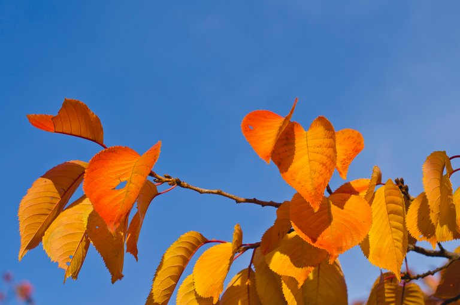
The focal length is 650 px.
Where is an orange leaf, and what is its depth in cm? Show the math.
Position in the image: (47, 201)
Opposite edges: (20, 260), (75, 160)
Span in the image = √((75 − 20)² + (260 − 160)²) = 114 px
Physical span ≈ 9.9 cm
Distance from the camera = focal length × physical span ÷ span in the image = 650 × 9.9 ÷ 114 = 56.4 cm
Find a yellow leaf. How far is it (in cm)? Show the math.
Position in the image: (389, 229)
Opposite edges: (389, 179), (398, 280)
Span in the image = √((398 − 389)² + (280 − 179)²) = 101 px
Physical span ≈ 8.0 cm
Distance from the camera = focal length × physical span ÷ span in the image = 650 × 8.0 ÷ 101 = 51.5 cm
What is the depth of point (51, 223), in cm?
56.3
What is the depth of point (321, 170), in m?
0.467
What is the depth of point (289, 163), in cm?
47.9
